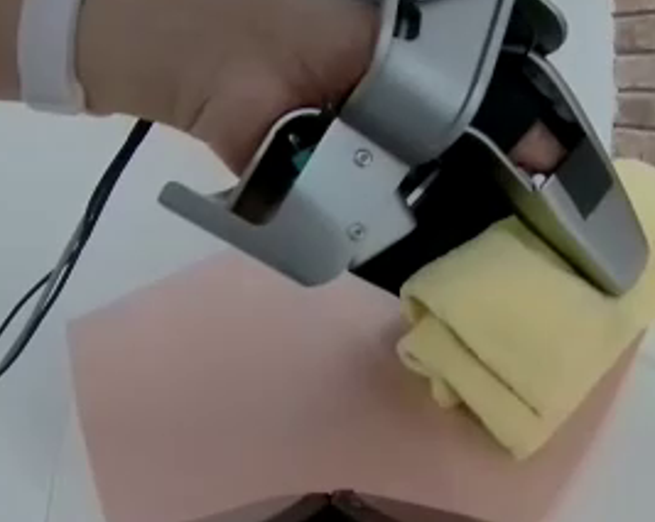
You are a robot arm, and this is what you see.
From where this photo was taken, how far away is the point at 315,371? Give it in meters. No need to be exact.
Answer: It's 0.16 meters away.
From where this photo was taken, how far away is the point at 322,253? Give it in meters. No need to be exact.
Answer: It's 0.12 meters away.
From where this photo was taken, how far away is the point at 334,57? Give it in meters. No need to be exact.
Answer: It's 0.12 meters away.
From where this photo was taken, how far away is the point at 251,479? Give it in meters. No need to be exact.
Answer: It's 0.12 meters away.
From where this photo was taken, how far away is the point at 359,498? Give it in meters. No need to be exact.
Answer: It's 0.07 meters away.
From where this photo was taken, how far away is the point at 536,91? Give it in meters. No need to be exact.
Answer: It's 0.12 meters away.
